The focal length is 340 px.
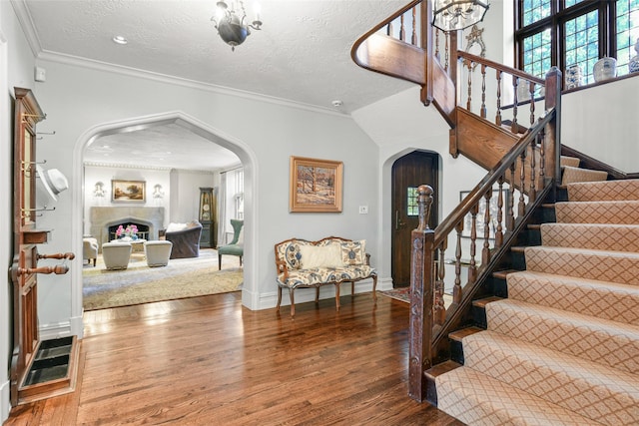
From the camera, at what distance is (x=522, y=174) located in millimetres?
2764

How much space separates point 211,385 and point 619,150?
176 inches

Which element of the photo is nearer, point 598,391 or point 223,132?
point 598,391

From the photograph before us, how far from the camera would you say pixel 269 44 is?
3.01 m

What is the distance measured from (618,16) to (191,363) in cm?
581

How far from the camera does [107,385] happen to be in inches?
95.2

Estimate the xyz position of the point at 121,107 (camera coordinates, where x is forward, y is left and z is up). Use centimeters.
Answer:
(358, 209, 112)

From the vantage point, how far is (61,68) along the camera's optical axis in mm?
3283

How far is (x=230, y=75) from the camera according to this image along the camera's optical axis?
371 cm

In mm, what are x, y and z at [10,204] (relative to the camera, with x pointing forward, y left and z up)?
(2184, 1989, 58)

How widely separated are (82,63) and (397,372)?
407 centimetres

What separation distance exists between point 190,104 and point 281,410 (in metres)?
3.34

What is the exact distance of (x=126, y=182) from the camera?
10.5 m

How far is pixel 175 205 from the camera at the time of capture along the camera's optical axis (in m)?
11.1

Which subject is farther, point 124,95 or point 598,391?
point 124,95

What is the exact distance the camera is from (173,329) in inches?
140

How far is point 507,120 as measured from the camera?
168 inches

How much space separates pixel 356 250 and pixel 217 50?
9.90 feet

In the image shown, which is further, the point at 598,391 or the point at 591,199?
the point at 591,199

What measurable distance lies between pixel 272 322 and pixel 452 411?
2.24m

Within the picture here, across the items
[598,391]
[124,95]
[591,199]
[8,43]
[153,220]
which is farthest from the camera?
[153,220]

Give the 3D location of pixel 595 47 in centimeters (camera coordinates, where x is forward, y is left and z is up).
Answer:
(409, -333, 200)

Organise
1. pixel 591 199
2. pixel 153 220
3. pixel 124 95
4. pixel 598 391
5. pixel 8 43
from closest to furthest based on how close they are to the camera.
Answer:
1. pixel 598 391
2. pixel 8 43
3. pixel 591 199
4. pixel 124 95
5. pixel 153 220
